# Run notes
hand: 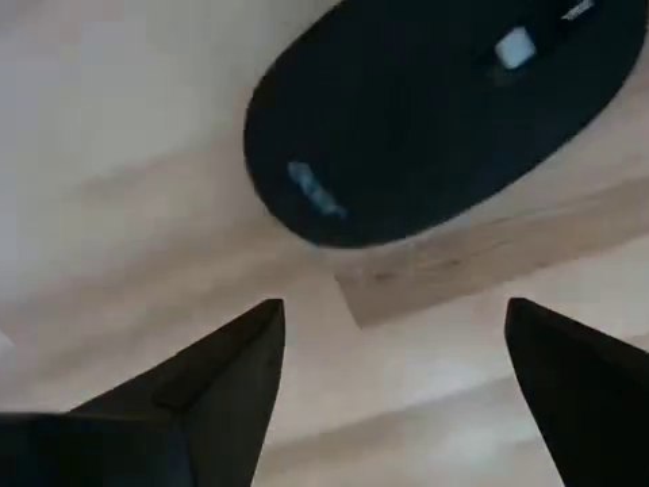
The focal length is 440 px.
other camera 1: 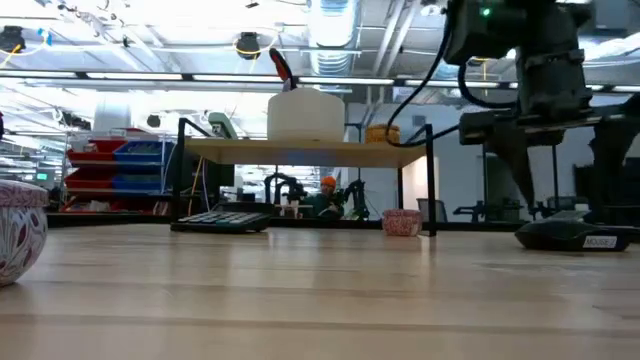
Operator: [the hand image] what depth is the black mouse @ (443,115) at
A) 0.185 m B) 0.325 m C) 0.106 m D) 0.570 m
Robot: C
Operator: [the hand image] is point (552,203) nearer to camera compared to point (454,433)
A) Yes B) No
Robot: A
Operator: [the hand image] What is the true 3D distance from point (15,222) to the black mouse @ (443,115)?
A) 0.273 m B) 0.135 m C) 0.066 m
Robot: B
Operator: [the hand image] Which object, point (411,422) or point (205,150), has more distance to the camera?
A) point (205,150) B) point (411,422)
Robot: B
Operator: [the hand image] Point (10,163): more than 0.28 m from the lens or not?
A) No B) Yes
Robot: A
